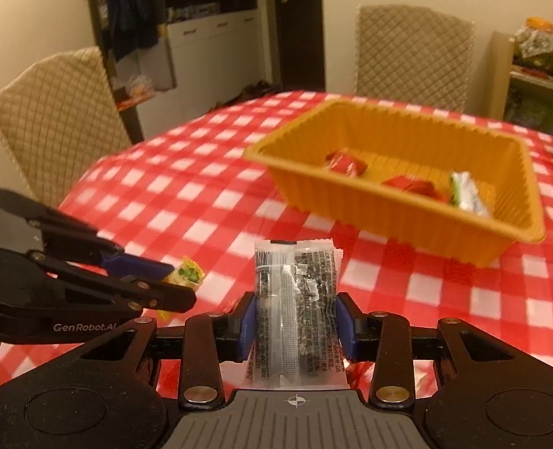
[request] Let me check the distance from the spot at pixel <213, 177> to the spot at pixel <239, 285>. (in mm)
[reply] ~182 millimetres
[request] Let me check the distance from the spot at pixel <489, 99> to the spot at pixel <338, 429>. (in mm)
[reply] ~1313 millimetres
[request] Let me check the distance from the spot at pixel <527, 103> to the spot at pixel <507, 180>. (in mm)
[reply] ~1105 millimetres
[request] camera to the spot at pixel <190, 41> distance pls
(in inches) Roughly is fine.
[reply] The spot at pixel <190, 41> sits about 85 inches away.
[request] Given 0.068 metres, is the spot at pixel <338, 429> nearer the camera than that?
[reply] Yep.
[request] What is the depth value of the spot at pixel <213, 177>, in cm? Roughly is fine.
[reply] It's about 41 centimetres away.
